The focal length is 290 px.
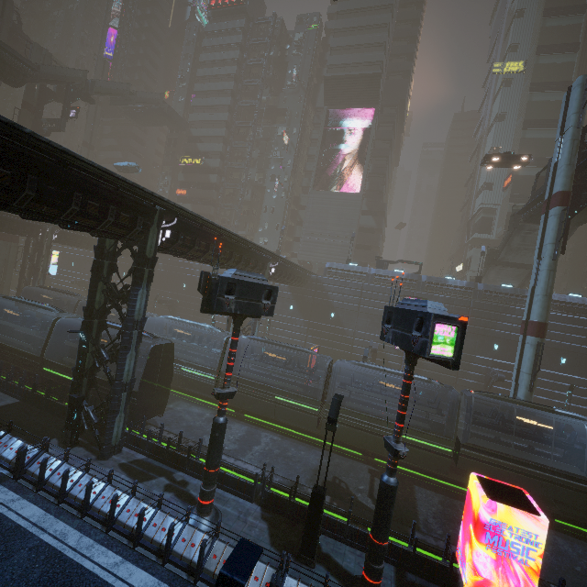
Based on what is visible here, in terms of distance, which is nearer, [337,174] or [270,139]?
[270,139]

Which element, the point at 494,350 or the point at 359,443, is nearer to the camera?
the point at 359,443

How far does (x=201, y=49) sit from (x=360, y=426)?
7772cm

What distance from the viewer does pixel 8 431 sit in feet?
42.9

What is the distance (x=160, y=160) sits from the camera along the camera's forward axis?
74000 millimetres

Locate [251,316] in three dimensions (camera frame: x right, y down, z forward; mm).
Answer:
(-1722, 965, 12109)

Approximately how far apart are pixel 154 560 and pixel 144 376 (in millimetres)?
9373

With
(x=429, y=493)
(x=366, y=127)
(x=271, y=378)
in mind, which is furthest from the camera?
(x=366, y=127)

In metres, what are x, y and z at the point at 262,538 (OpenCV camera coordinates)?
(-1.14, 9.07, 10.85)

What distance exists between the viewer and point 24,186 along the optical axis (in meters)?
8.65

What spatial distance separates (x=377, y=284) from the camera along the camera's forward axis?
36.6 meters

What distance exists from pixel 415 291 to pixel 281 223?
28.5m

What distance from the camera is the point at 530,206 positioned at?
2716 cm

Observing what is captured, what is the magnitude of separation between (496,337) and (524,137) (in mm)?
36388

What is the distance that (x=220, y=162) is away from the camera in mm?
55969

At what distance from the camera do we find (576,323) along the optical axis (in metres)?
29.9

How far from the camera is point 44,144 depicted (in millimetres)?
8500

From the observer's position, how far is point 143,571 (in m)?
8.91

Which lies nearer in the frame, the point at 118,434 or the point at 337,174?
the point at 118,434

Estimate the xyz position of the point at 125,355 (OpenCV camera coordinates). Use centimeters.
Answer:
(-781, 287, 1362)

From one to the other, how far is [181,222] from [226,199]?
4677cm

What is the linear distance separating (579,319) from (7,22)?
85.7 metres

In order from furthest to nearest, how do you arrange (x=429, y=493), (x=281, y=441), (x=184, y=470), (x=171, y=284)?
(x=171, y=284)
(x=281, y=441)
(x=429, y=493)
(x=184, y=470)
